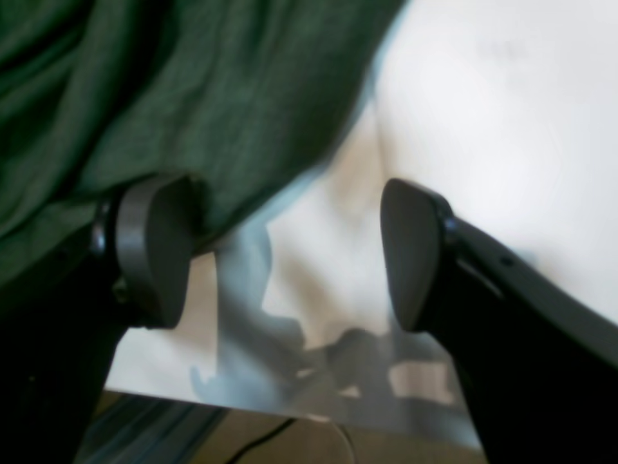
How far from the surface at (312,257) is the surface at (275,102) in inches? Roughly is fine. about 2 inches
How far from the surface at (6,136) is the surface at (197,266) in inches? Roughly is fine. about 4 inches
How far from the surface at (277,263) is the surface at (219,283) in inches? Roughly is fine. about 1 inch
If I'm looking through this camera, how far away is the surface at (197,266) in inches? Roughly is fine. about 6 inches
Please report the distance between the lens and the surface at (312,257). Report lengths in inches. Roughly is fine. about 5 inches
How far does the camera sit from the surface at (277,263) in inches? Roughly is fine. about 5 inches
